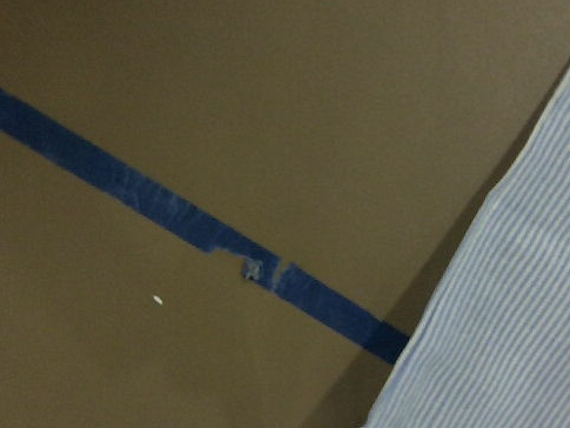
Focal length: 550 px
### distance from camera to the surface at (403, 122)? Measure in centimetres.
15.7

### Find the depth of the surface at (280, 420). Measure in centimetres.
16.2

### In the actual world, the surface at (256, 49) is how far from the surface at (386, 327)? Measure in centimetres.
8.9

### What's the length of the vector from the surface at (227, 44) to the surface at (280, 420)? Measure in centimetres.
11.0

### Kindly provide the distance between the surface at (310, 419) and the surface at (403, 122). Measure in centimetres.
9.1

### Tell me if the surface at (241, 280) is beyond 7 cm from the camera.
Yes

### What is the depth value of the surface at (227, 44)? Measure in centimetres.
15.4

### Estimate depth: the surface at (256, 49). Measure in centimetres.
15.5

